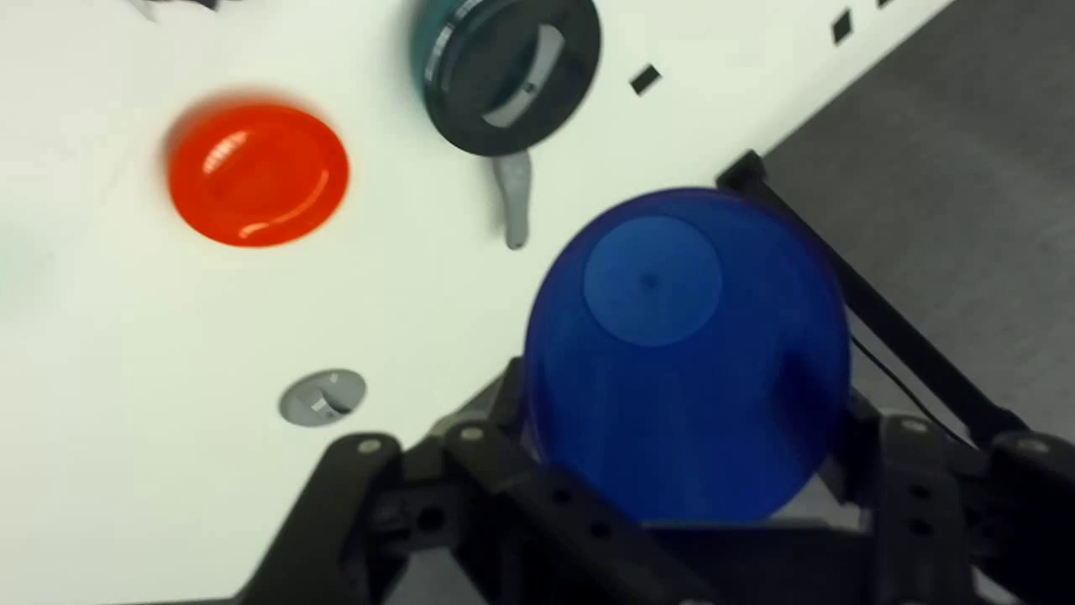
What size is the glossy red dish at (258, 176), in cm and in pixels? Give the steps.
Physical span ≈ 8.9 cm
Opposite edges: (257, 96), (257, 247)
Span in the image = 247 − 96 = 151 px
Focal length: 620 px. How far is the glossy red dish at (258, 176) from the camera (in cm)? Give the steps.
Depth = focal length × physical span / span in the image = 620 × 8.9 / 151 = 36.5 cm
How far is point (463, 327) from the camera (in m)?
0.555
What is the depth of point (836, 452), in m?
0.132
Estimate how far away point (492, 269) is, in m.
0.515
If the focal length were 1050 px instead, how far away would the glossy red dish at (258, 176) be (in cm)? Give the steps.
Depth = focal length × physical span / span in the image = 1050 × 8.9 / 151 = 61.9 cm
